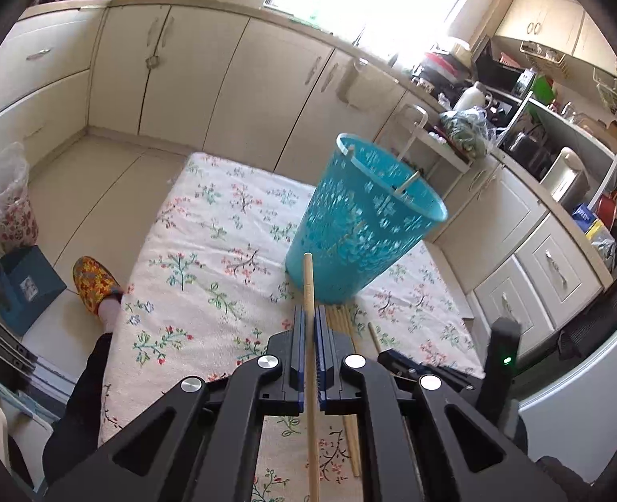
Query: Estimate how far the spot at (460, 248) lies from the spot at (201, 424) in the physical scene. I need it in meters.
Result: 1.116 meters
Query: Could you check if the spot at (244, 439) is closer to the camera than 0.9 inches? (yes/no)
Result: no
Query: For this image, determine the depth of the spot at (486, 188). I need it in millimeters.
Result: 826 millimeters
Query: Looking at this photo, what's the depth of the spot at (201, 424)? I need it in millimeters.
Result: 56 millimeters
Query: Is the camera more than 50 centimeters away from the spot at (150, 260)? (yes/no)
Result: no
